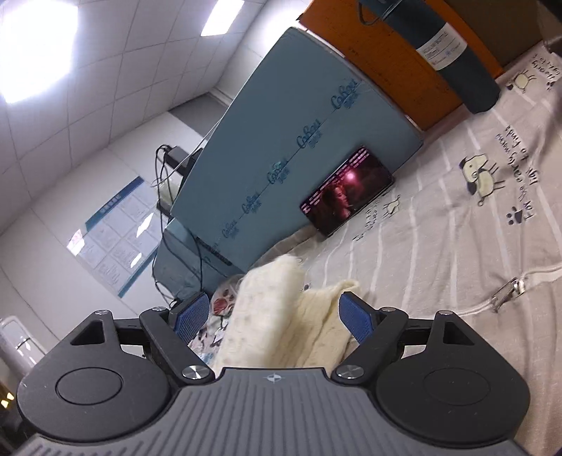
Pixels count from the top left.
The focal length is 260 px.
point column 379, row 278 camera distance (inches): 9.3
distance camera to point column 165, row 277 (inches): 36.3
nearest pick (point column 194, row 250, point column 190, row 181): point column 190, row 181
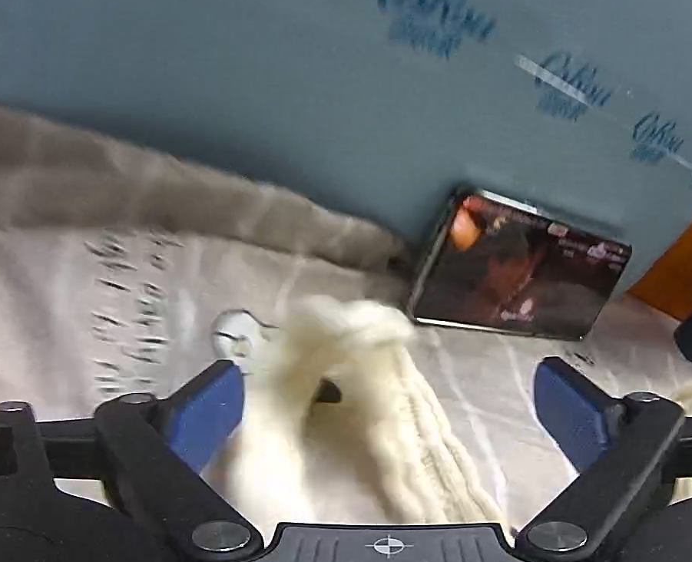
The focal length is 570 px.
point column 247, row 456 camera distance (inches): 6.8
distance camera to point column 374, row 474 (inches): 7.6
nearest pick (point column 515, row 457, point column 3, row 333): point column 3, row 333
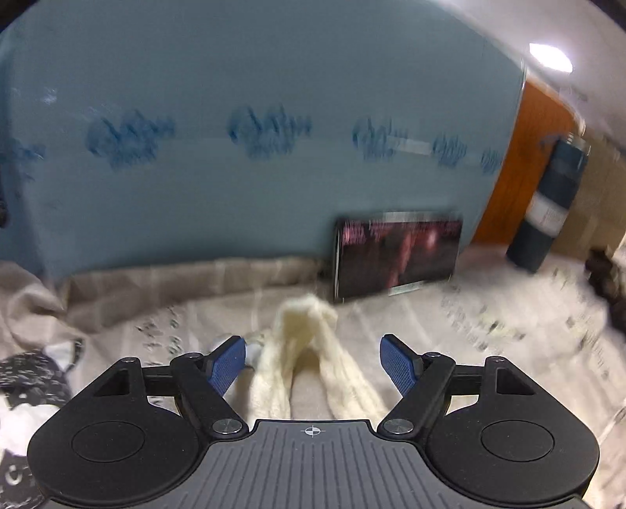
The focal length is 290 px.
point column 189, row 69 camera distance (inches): 4.8
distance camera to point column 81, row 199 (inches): 5.2
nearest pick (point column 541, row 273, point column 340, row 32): point column 340, row 32
